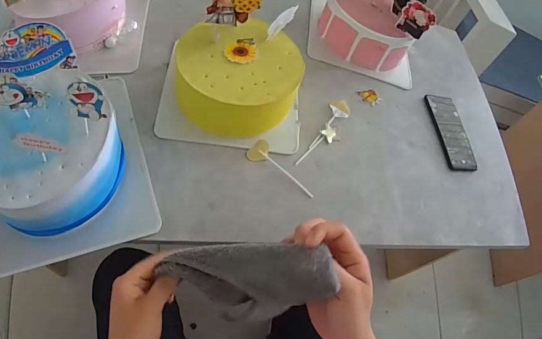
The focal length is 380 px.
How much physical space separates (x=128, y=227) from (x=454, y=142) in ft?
1.854

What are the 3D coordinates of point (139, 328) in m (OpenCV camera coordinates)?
(-0.110, 0.132, 0.283)

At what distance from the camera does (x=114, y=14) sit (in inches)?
21.79

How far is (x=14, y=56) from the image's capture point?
0.372m

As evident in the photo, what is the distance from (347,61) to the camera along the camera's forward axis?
0.672 meters

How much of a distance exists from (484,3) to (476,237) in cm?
74.0

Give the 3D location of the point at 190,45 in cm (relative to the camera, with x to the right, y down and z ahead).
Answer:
(-10.9, -17.9, 51.1)

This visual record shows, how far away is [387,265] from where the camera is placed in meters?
1.014

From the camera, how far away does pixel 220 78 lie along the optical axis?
0.491 meters

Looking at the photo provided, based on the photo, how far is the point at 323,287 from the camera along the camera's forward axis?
0.909 ft

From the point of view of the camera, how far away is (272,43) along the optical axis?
537mm

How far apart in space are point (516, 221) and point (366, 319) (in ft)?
1.659

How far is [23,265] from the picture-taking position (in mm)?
390

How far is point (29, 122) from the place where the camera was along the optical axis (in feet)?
1.260

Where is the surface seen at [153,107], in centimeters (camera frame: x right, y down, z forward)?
(-17.3, -9.6, 54.4)
